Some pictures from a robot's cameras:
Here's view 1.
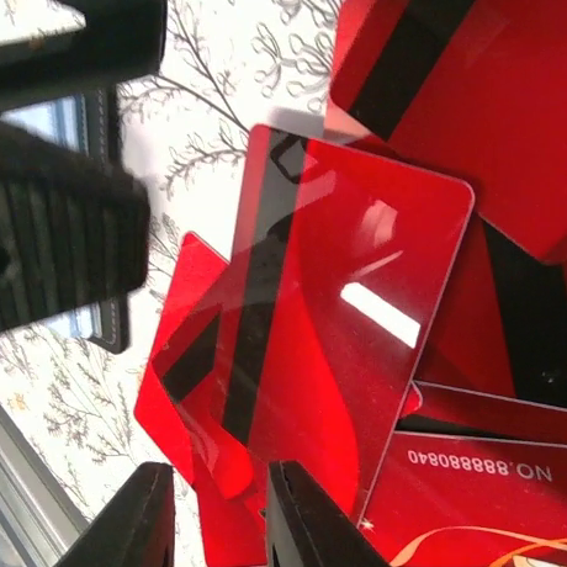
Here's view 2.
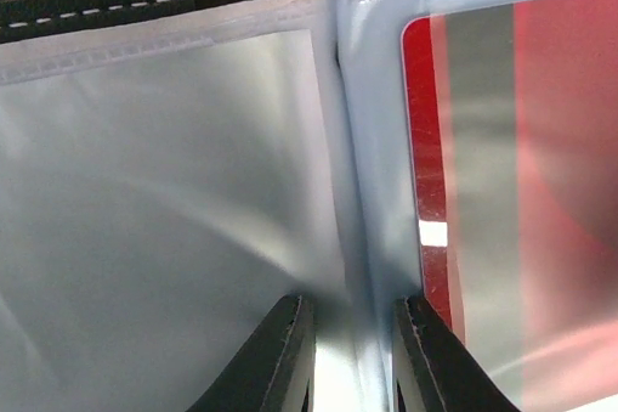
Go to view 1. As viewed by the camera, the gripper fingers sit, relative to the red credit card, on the left.
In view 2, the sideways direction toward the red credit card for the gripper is right.
